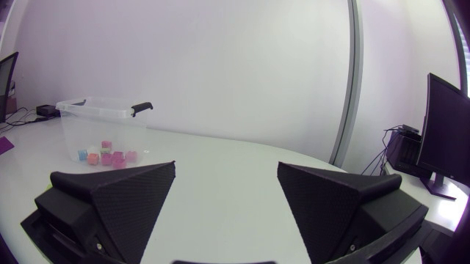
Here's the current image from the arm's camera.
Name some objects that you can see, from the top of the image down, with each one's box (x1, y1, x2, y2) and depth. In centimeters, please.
- clear plastic bin: [56, 97, 153, 170], 32.1 cm
- small colored cube: [101, 141, 112, 150], 32.9 cm
- small colored cube: [125, 151, 137, 163], 38.3 cm
- small colored cube: [112, 151, 124, 160], 34.1 cm
- small colored cube: [87, 153, 99, 165], 34.1 cm
- small colored cube: [101, 153, 112, 166], 34.2 cm
- small colored cube: [112, 158, 126, 169], 35.5 cm

